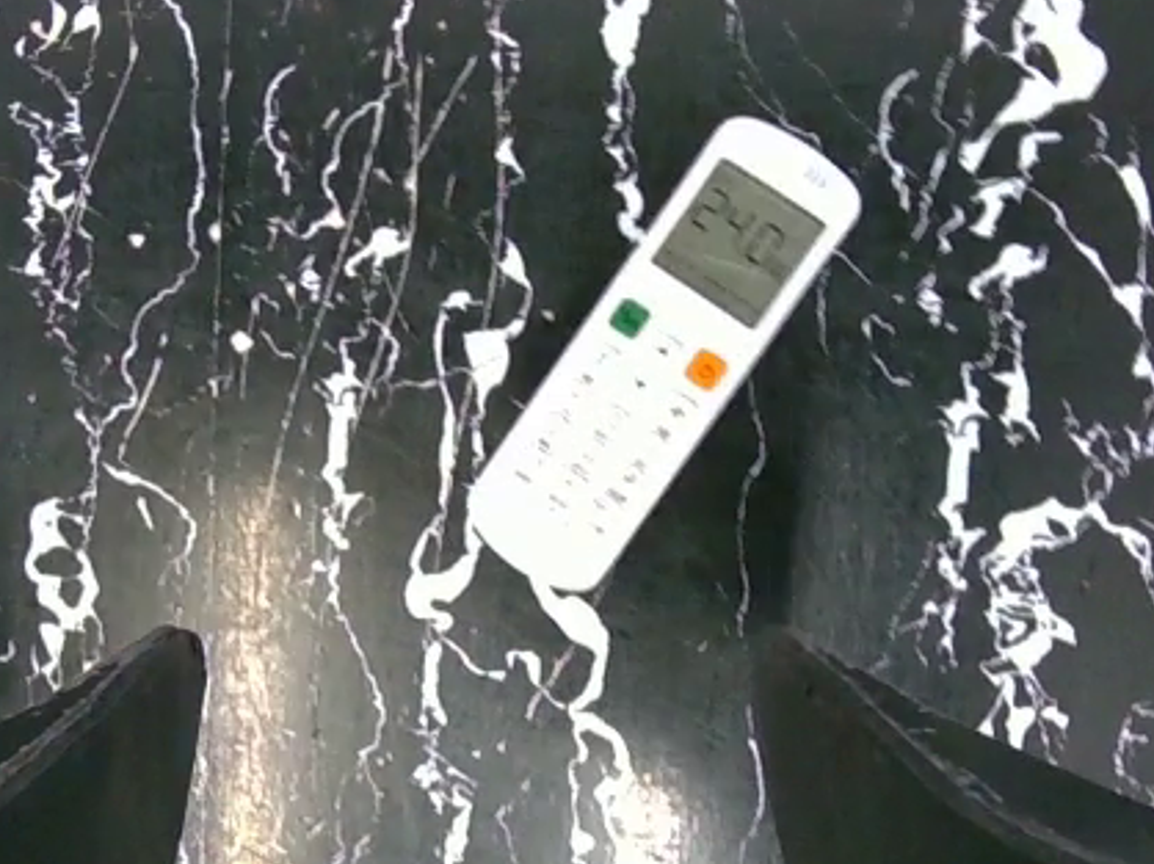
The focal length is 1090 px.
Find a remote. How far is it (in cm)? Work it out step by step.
Position in the image: (694, 307)
Endpoints: (517, 566), (806, 145)
Span in pixels = √((806 − 517)² + (566 − 145)²) = 511 px
Real span ≈ 14.6 cm
Depth = focal length × real span ÷ span in pixels = 1090 × 14.6 ÷ 511 = 31.1 cm
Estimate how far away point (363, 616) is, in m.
0.349
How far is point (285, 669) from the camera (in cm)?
35.3
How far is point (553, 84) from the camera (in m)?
0.332
